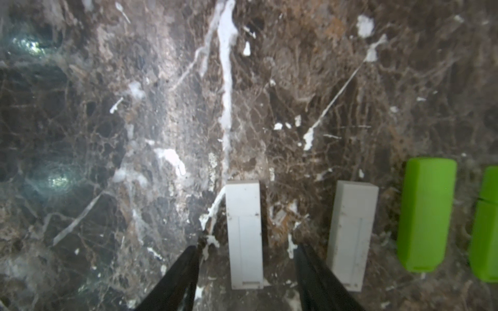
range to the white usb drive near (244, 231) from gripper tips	1.2 centimetres
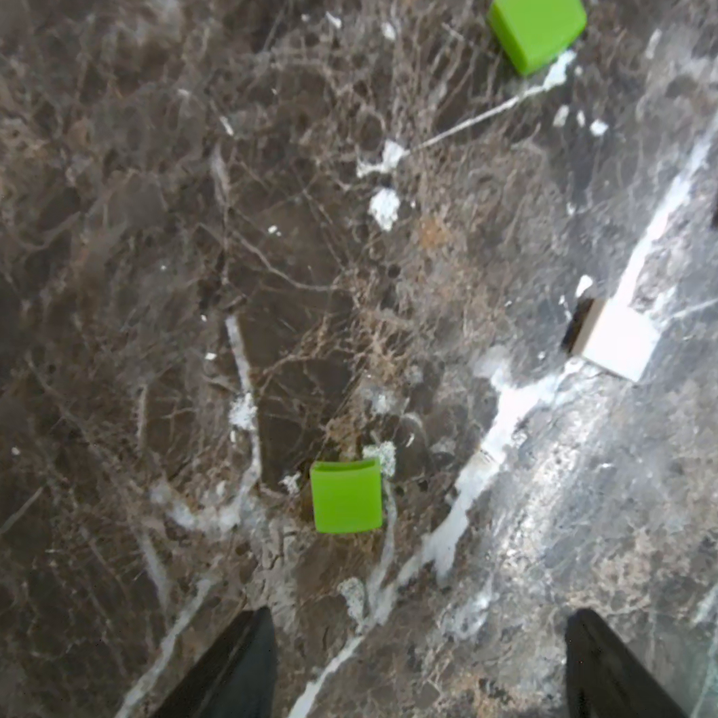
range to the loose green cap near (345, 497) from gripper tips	3.8 centimetres
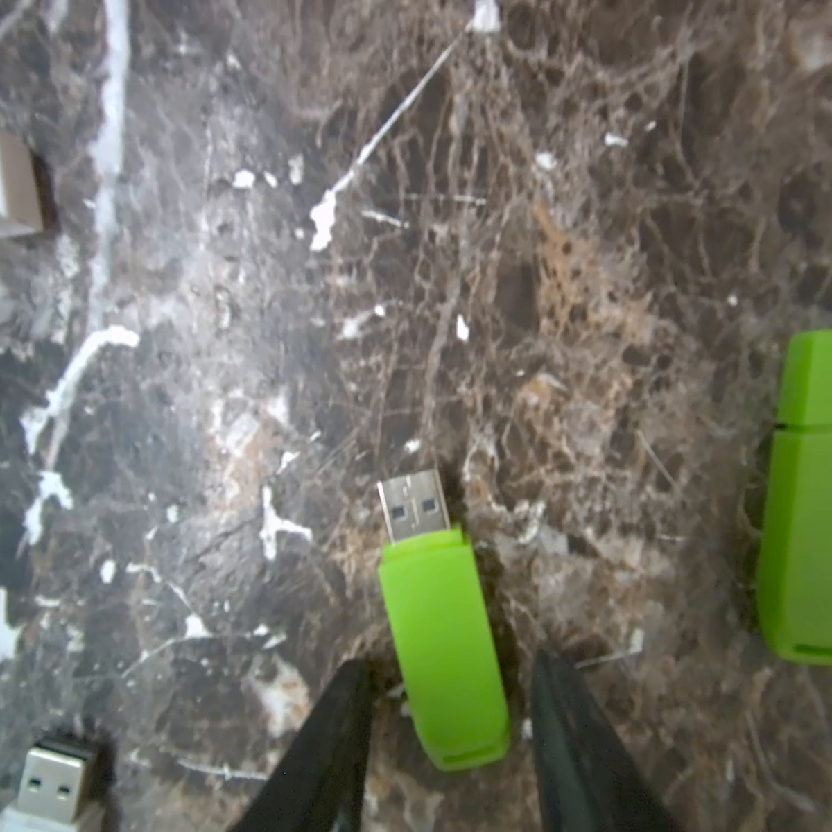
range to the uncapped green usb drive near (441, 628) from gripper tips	1.5 centimetres
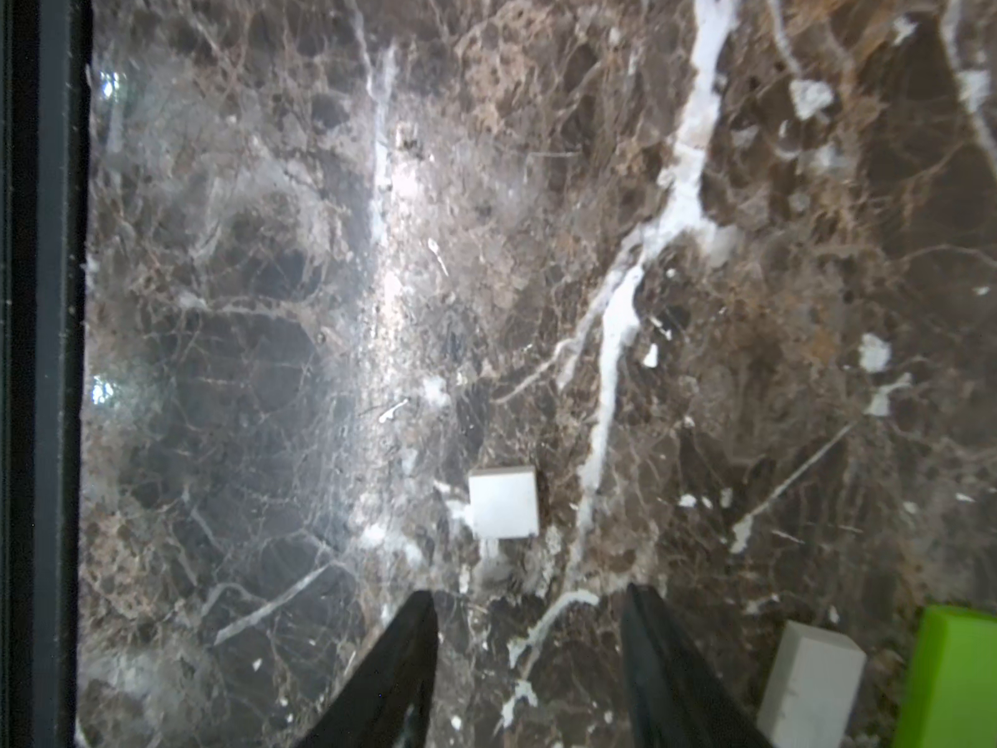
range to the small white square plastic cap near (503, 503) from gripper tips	2.5 centimetres
